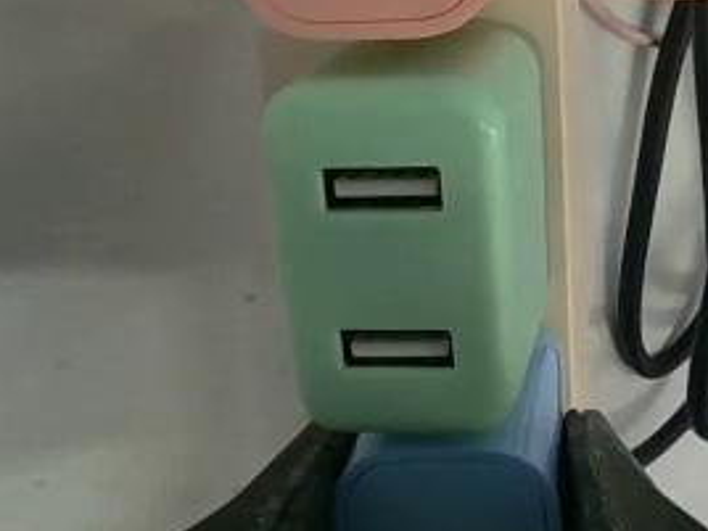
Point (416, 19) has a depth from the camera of 10 cm.
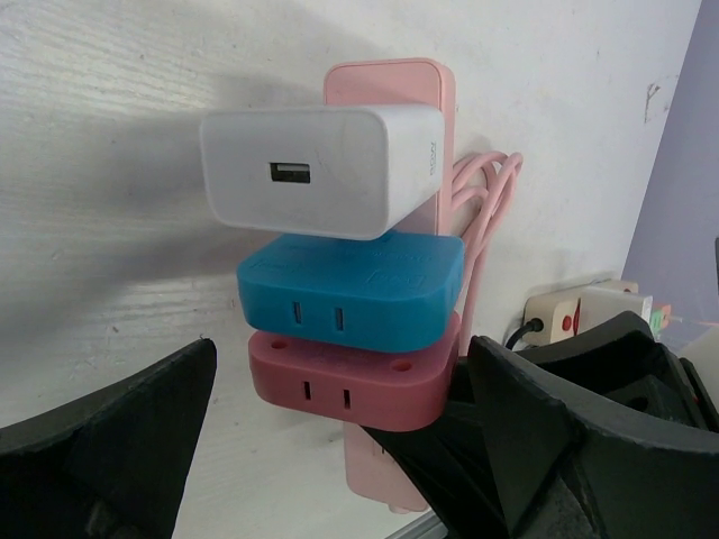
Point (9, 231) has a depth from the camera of 14 cm.
